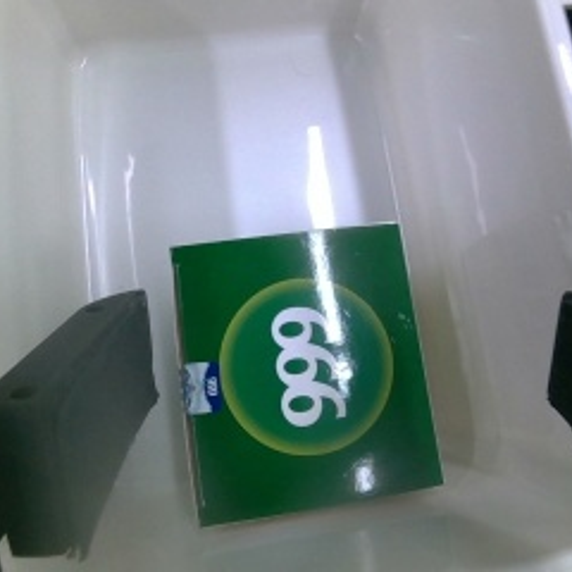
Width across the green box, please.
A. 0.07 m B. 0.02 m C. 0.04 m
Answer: A
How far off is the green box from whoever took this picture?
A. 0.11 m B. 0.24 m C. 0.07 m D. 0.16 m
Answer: D
